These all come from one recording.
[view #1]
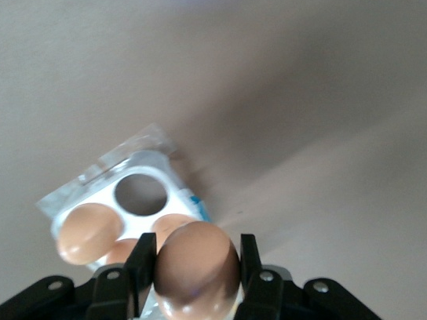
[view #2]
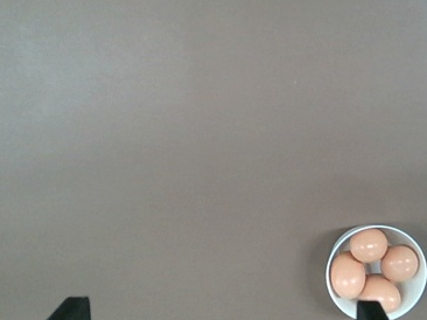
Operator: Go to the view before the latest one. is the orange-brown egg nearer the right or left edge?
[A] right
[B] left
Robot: [B]
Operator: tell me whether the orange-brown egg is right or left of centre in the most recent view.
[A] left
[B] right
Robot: [B]
